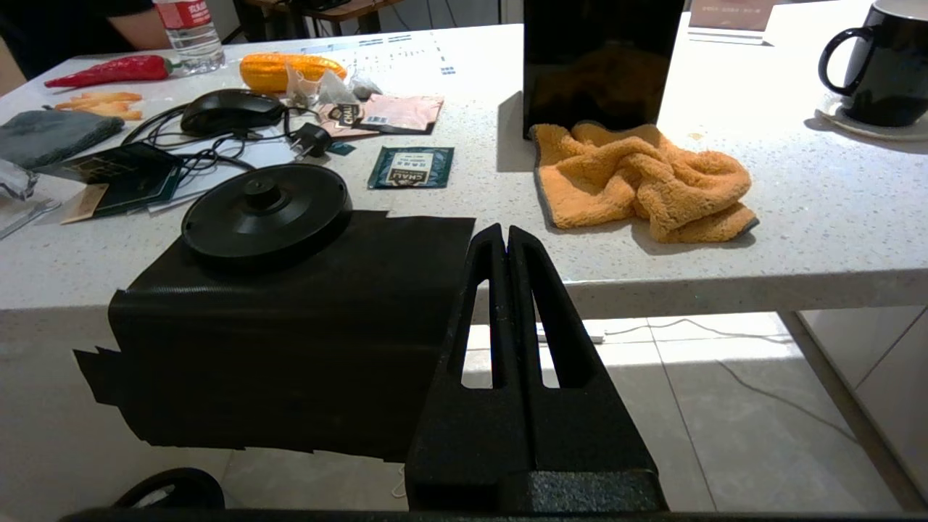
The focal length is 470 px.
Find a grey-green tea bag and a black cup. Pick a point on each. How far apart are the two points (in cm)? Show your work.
Grey-green tea bag: at (414, 167), depth ~ 44.7 cm
Black cup: at (884, 91), depth ~ 43.3 cm
Gap in the image plane ~ 44.2 cm
Depth gap = 44.7 - 43.3 = 1.4 cm
Straight-line distance = sqrt(gap in the image plane**2 + depth gap**2) = sqrt(44.2**2 + 1.4**2) = 44.2 cm
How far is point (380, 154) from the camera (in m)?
0.47
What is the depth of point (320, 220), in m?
0.36
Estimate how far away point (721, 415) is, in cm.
117.1
